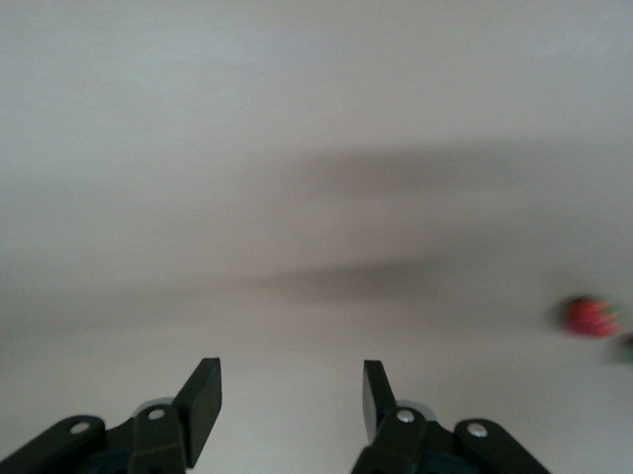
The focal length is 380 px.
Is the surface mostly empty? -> Yes, mostly empty.
Roughly how far is point (157, 292) from the red berry at (590, 316) in the actual scene, in inches? -> 13.6 inches
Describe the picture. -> Two dark gripper fingers reach over a pale, shadowed surface, with a small blurry red object with a bit of green near the right edge.
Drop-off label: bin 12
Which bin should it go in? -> It should go in bin 12.
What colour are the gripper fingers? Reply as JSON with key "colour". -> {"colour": "black"}
